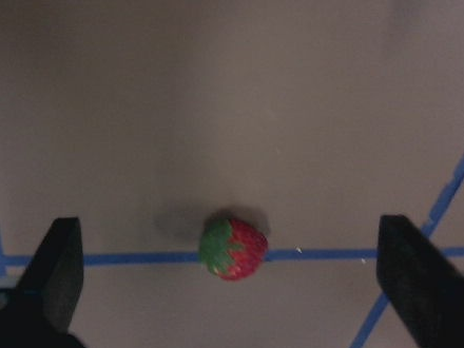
the strawberry forward offset from fingertips along the gripper's axis - 72 mm
the strawberry in-plane gripper correction - 6 mm right, then 45 mm down
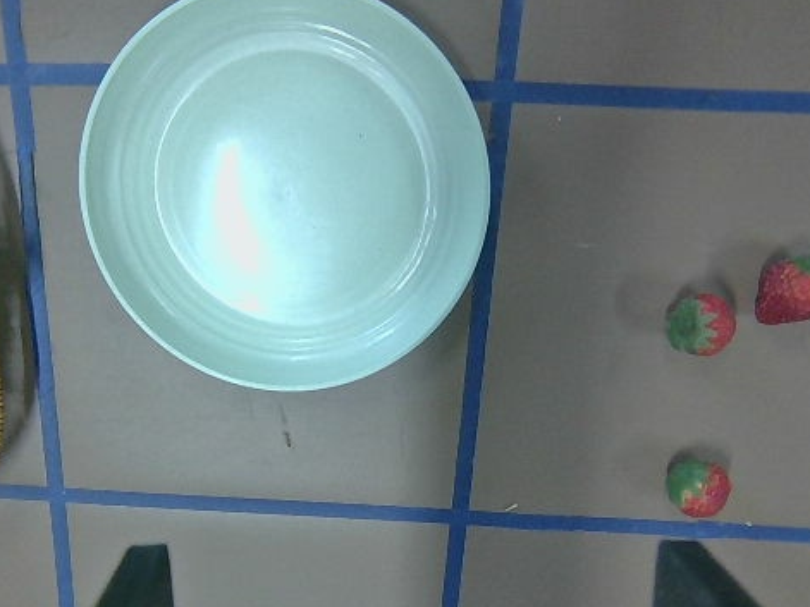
the plate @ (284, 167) forward offset from fingertips along the gripper's axis - 260 mm
the strawberry @ (797, 288) in-plane gripper correction - 196 mm right, then 27 mm up
